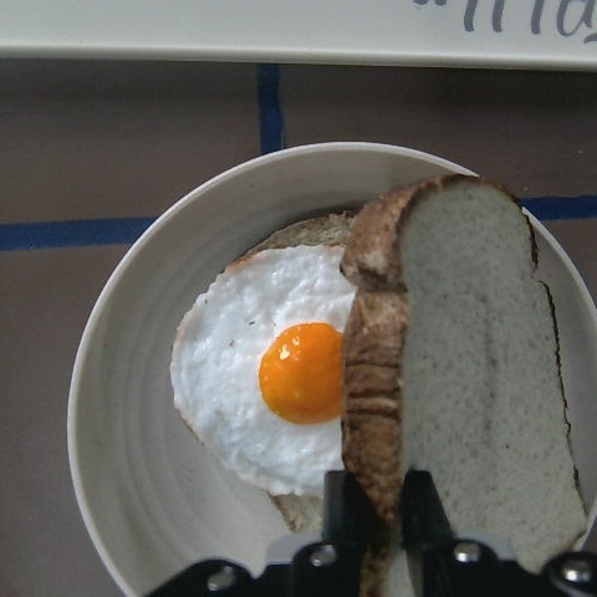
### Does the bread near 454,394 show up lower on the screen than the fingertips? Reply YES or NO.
NO

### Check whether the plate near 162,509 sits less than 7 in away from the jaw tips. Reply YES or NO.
YES

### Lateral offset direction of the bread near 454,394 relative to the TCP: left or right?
right

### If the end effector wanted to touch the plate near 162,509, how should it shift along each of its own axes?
left: 3.0 in, then down: 0.9 in, then forward: 1.9 in

